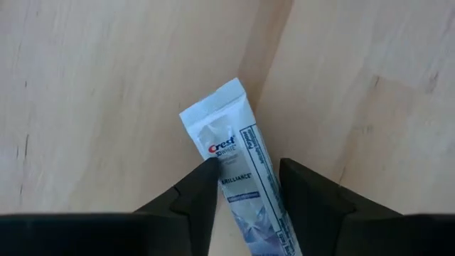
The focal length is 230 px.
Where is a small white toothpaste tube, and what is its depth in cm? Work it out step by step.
Location: (218, 120)
Endpoints: (222, 189), (271, 165)
Apparent span = √((271 - 222)² + (189 - 165)²) = 55 px
Physical span ≈ 2.5 cm
Distance = focal length × physical span / apparent span = 230 × 2.5 / 55 = 10.5 cm
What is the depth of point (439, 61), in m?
0.105
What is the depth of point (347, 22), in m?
0.105
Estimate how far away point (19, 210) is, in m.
0.122
